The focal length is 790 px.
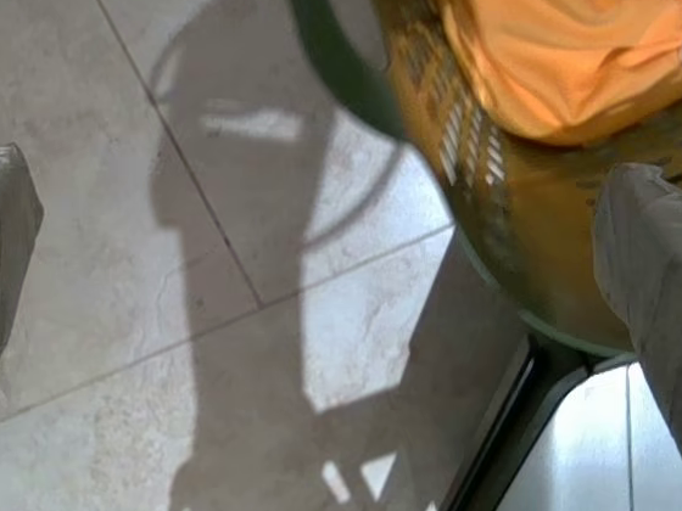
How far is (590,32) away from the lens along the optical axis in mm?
482

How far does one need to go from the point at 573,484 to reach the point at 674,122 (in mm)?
227

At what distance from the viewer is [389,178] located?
623 mm

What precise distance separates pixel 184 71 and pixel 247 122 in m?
0.063

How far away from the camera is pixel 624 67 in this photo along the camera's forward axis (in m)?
0.499

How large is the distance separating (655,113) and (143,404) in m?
0.469

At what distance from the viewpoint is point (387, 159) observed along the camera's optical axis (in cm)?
62.0

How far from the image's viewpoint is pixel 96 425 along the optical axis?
0.708 metres

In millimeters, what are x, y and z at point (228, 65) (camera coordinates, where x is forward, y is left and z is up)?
(603, 88, 147)

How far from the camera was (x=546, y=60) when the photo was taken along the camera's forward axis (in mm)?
493

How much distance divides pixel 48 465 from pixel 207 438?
15.9cm

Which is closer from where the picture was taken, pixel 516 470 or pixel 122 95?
pixel 516 470

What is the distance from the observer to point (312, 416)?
702 mm

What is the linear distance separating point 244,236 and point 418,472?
261mm

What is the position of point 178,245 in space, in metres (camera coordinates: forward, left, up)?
(0.651, 0.137, 0.009)

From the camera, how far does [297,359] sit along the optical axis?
68.4cm

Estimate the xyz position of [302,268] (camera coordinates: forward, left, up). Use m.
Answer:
(0.654, 0.034, -0.010)

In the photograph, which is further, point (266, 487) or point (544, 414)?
point (266, 487)

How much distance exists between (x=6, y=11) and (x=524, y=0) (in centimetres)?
41.9

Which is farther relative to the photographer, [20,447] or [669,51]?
[20,447]

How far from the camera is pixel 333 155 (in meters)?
0.620
